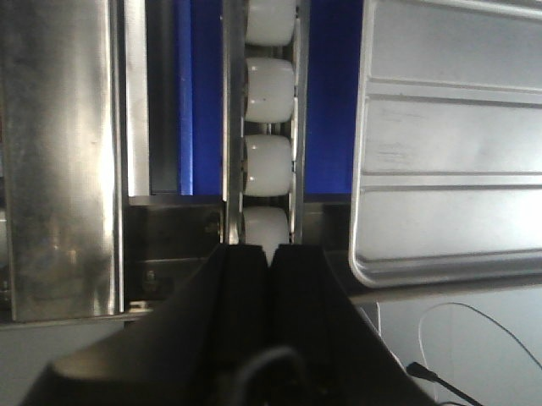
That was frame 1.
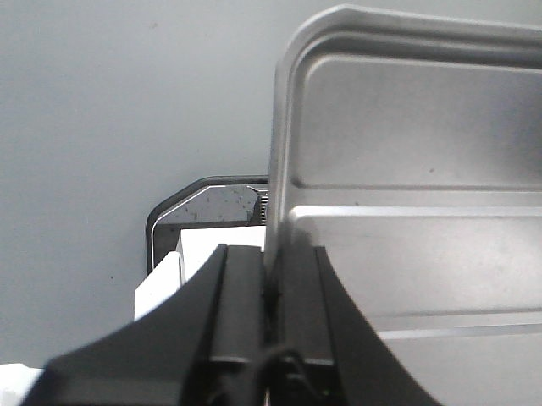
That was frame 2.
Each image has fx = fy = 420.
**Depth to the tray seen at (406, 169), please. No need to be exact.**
6 inches

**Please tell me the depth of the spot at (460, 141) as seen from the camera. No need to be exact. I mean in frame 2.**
6 inches

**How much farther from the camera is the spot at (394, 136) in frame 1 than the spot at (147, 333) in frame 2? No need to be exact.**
5 inches

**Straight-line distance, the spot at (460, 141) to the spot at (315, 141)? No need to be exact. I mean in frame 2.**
2 inches

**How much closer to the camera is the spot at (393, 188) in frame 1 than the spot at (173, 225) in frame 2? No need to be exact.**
33 inches

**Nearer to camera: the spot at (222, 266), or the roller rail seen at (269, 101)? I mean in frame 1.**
the spot at (222, 266)

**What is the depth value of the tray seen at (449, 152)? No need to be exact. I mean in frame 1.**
8 inches

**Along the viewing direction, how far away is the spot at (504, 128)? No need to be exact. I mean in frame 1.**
9 inches

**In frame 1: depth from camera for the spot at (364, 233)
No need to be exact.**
8 inches

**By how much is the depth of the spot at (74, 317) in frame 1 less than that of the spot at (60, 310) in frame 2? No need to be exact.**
33 inches

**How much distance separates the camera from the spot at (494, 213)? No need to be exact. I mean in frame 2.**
6 inches

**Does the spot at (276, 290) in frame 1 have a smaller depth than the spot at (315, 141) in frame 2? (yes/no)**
yes

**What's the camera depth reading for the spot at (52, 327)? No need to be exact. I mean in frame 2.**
40 inches

